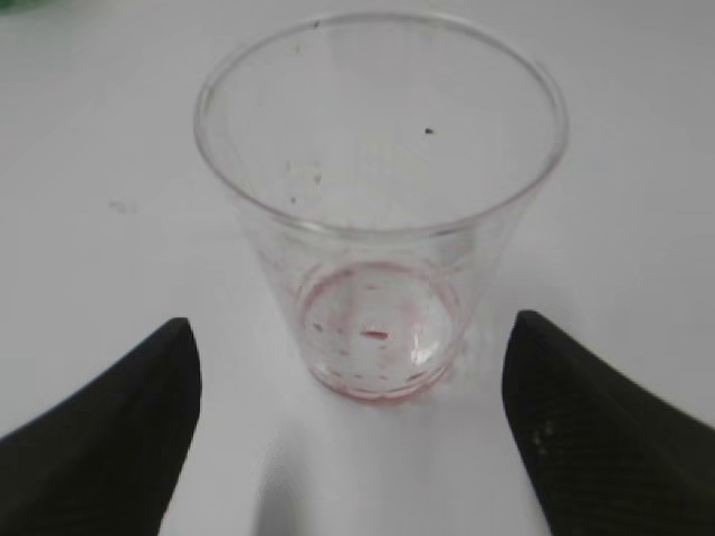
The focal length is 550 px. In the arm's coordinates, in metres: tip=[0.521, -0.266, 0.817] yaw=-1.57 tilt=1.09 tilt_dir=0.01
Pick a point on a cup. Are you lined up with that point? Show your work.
Cup: at (396, 187)
Spot straight below the gripper: (356, 426)
Offset right in the picture: about 0.017 m
Offset up in the picture: about 0.092 m
Picture right, in the arm's axes = (cos(yaw), sin(yaw)) = (cos(-1.57), sin(-1.57)) = (0.001, -1.000)
Picture up, in the arm's axes = (-sin(yaw), cos(yaw)) = (1.000, 0.001)
Move = offset right * picture right + offset up * picture up = 0.017 * (0.001, -1.000) + 0.092 * (1.000, 0.001) = (0.092, -0.017) m
Target = tip + move = (0.521, -0.266) + (0.092, -0.017) = (0.613, -0.283) m
Distance to move = sqrt(0.092^2 + (-0.017)^2) = 0.094 m
Lined up (within 0.02 m)? 0.094 >= 0.02, so no
